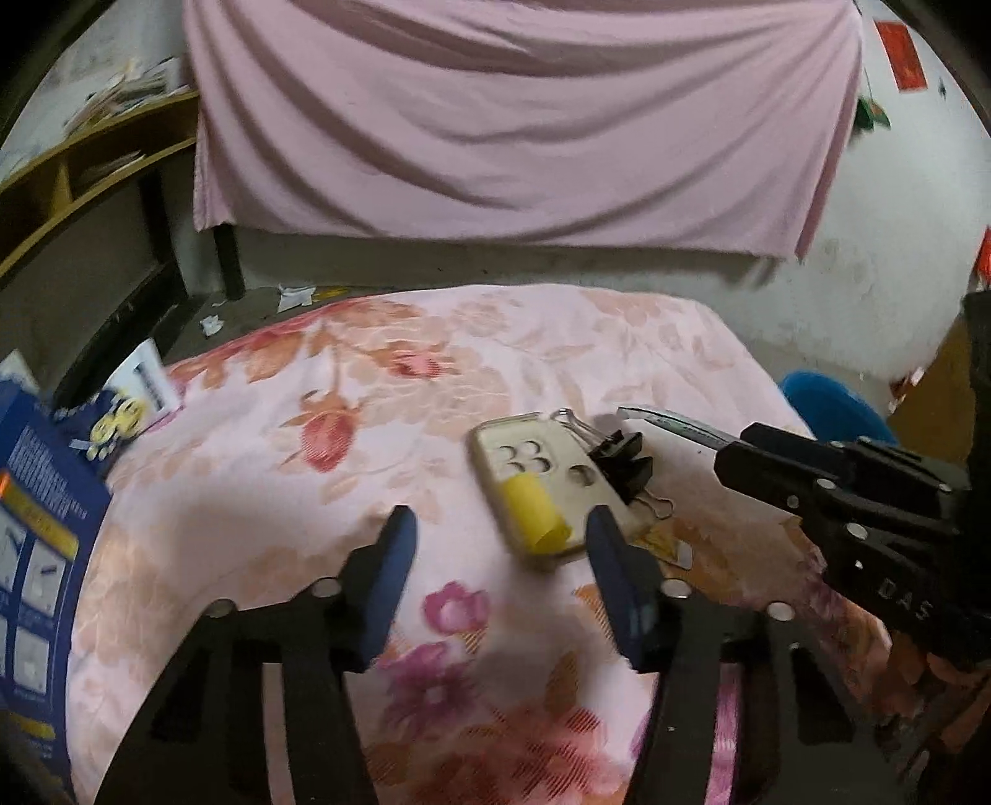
### How far into the scene is the floral bedspread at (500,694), counting from the camera, in cm? No need to be exact.
9 cm

### Depth estimate for the yellow paper roll, please. (in cm) No need to be exact.
12 cm

### Exceeds 3 cm in width: the yellow paper roll? Write 1 for yes and 0 for no.
0

